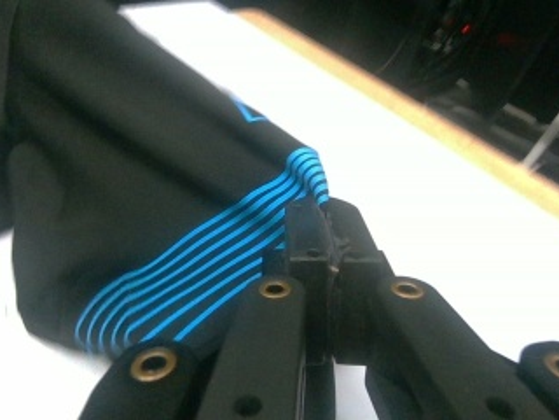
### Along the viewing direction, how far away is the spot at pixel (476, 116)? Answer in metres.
around 1.778 metres

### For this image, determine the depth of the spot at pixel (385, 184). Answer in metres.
around 0.333 metres

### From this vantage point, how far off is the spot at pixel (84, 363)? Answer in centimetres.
around 18.8 centimetres

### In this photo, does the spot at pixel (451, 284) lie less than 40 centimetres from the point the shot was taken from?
yes

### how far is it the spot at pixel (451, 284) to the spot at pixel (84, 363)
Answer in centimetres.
around 23.1 centimetres

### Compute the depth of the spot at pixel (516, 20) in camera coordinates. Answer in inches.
around 61.0 inches

